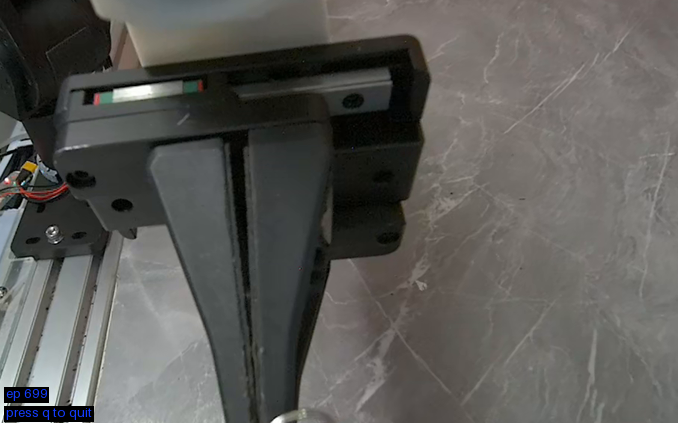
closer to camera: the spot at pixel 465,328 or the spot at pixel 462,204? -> spot at pixel 465,328
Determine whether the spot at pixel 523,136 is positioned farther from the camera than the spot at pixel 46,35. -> Yep.
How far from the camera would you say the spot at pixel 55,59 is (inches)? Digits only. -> 12
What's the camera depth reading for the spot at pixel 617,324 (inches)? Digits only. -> 12
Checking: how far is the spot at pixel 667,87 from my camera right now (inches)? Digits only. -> 18
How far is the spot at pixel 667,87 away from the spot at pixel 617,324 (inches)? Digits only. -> 9
